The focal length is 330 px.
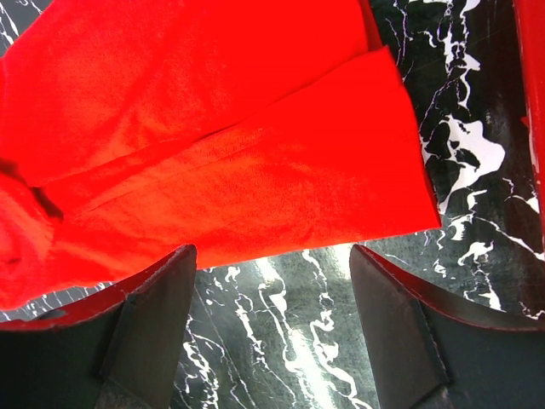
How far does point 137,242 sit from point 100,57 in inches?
6.55

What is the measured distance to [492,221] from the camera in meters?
0.19

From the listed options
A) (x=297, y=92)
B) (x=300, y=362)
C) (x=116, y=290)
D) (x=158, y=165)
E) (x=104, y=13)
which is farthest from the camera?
(x=300, y=362)

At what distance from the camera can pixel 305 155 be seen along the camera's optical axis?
216mm

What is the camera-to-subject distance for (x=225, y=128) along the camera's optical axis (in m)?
0.23

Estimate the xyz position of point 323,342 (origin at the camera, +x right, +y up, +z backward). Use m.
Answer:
(0.041, -0.116, -0.288)

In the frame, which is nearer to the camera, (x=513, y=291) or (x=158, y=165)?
(x=513, y=291)

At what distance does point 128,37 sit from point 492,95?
0.748 feet

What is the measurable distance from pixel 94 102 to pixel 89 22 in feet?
0.20

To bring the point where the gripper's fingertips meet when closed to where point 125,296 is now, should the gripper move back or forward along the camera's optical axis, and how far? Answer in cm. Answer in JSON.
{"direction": "back", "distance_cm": 6.0}

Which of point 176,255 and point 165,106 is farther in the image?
point 165,106

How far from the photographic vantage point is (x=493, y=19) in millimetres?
155

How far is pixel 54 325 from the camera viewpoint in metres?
0.06

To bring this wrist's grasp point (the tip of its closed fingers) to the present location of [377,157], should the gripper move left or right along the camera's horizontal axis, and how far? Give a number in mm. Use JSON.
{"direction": "right", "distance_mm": 61}

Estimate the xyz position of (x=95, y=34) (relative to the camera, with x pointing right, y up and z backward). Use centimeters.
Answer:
(-12.9, 12.4, -23.6)

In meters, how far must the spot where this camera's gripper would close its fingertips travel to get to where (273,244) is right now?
0.11

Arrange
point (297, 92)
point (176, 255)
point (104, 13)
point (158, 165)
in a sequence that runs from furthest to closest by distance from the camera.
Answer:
point (158, 165)
point (104, 13)
point (297, 92)
point (176, 255)

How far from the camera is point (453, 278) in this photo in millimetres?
216

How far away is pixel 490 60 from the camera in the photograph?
6.37 inches

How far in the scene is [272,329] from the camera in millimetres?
308

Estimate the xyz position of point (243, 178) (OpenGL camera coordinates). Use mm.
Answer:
(-24, 22, -248)

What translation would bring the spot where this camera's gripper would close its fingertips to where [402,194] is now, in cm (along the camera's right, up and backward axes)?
(7.6, 2.7, -4.6)

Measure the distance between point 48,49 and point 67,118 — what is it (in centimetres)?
5.5

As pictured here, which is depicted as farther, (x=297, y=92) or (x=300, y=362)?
(x=300, y=362)

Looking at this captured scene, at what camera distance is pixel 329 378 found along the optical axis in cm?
30.5

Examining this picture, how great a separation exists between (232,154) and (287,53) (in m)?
0.08

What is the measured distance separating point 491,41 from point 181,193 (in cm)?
22.9
